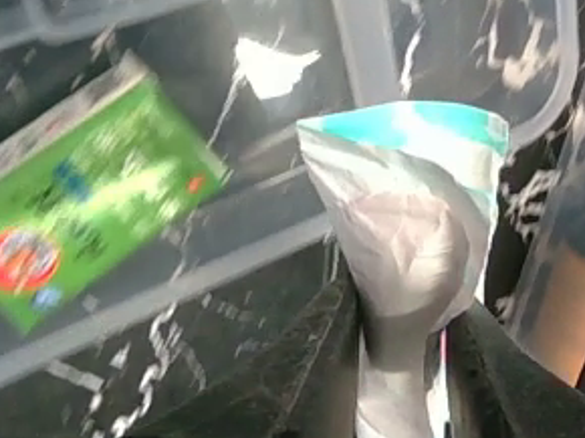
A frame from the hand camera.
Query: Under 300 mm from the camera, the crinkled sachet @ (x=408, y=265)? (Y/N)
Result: Y
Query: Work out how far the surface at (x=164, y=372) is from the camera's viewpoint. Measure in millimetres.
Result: Approximately 237 mm.
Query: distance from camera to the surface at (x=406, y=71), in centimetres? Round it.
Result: Around 22 cm.
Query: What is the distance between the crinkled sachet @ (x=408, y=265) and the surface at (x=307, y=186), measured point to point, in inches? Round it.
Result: About 4 in apart.
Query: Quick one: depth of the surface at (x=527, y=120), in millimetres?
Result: Somewhere near 244 mm.
